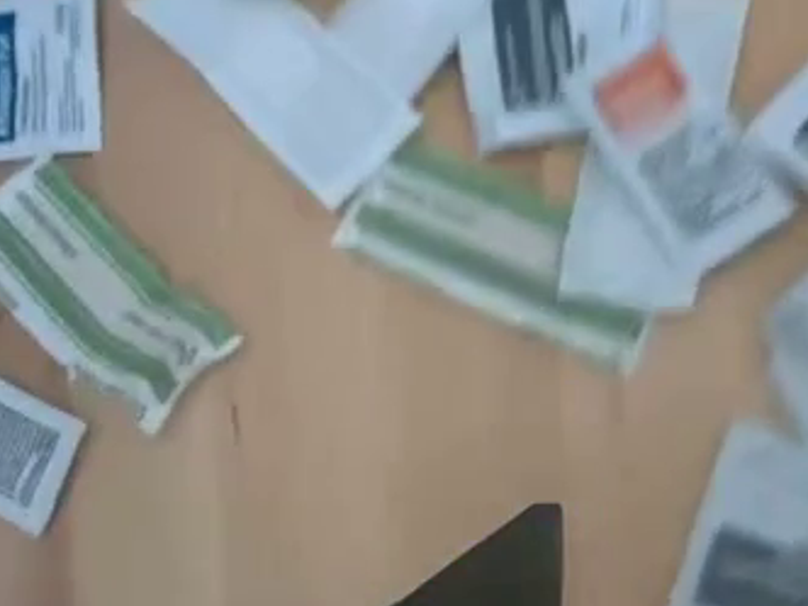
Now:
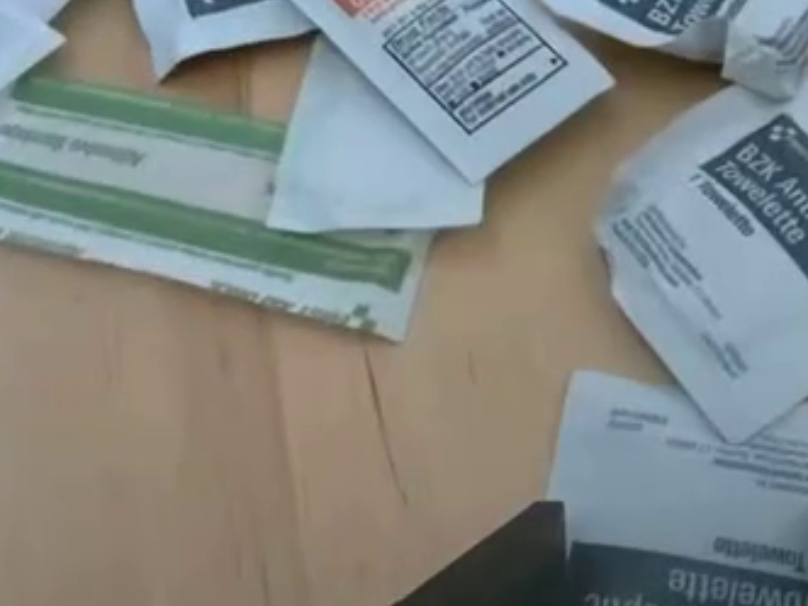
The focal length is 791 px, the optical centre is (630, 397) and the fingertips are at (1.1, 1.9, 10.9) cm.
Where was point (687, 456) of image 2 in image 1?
[796, 485]
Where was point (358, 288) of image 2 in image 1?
[609, 336]
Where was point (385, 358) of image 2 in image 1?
[622, 387]
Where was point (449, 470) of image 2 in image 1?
[653, 466]
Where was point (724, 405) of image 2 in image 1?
out of view
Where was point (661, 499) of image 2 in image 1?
[776, 507]
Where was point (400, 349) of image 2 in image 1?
[632, 382]
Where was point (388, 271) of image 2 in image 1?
[628, 327]
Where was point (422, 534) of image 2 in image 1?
[631, 499]
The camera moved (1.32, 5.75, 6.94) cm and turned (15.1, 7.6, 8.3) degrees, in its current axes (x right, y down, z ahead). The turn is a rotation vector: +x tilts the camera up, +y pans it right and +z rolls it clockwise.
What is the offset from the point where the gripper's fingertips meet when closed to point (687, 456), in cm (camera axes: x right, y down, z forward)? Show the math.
In image 1: (796, 485)
Lens distortion: small
With the camera's turn undone = (796, 485) rotated by (-15.1, -7.6, -8.3) degrees = (722, 684)
Shift in y = 684 - 456 = 228 px
Pixels from centre = 684 - 397 = 287 px
Depth = (focal length × move down - pixels from centre × move ahead) / shift = (791 × 5.75 - 287 × 6.94) / 228 = (4548.25 - 1991.78) / 228 = 2556.47 / 228 = 11.2 cm
Right of the camera = (x - centre x) × depth / focal length = (687 - 630) × 11.2 / 791 = 0.8 cm
Down from the camera = (y - centre y) × depth / focal length = (456 - 397) × 11.2 / 791 = 0.8 cm
Offset = (right, down, depth) - fingertips = (0.8, 0.8, 11.2) - (1.1, 1.9, 10.9) = (-0.3, -1.1, 0.3) cm
Is that point where the fingertips would close? maybe
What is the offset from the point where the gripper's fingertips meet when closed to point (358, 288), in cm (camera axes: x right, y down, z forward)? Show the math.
In image 1: (609, 336)
Lens distortion: small
With the camera's turn undone = (609, 336) rotated by (-15.1, -7.6, -8.3) degrees = (508, 558)
Shift in y = 558 - 288 = 270 px
Pixels from centre = 558 - 397 = 161 px
Depth = (focal length × move down - pixels from centre × move ahead) / shift = (791 × 5.75 - 161 × 6.94) / 270 = (4548.25 - 1117.34) / 270 = 3430.91 / 270 = 12.7 cm
Right of the camera = (x - centre x) × depth / focal length = (358 - 630) × 12.7 / 791 = -4.4 cm
Down from the camera = (y - centre y) × depth / focal length = (288 - 397) × 12.7 / 791 = -1.8 cm
Offset = (right, down, depth) - fingertips = (-4.4, -1.8, 12.7) - (1.1, 1.9, 10.9) = (-5.5, -3.7, 1.8) cm
Is that point where the fingertips would close? no
